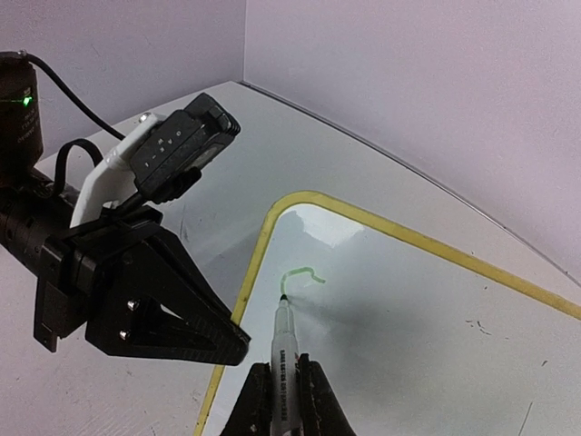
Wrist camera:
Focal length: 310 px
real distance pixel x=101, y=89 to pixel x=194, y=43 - 22.8cm
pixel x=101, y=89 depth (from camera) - 49.3cm
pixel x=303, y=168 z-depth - 48.3cm
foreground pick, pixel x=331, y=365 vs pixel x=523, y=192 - pixel x=331, y=365
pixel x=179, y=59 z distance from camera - 59.0cm
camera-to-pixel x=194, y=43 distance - 59.2cm
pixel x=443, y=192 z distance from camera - 48.0cm
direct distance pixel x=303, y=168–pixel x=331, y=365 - 37.0cm
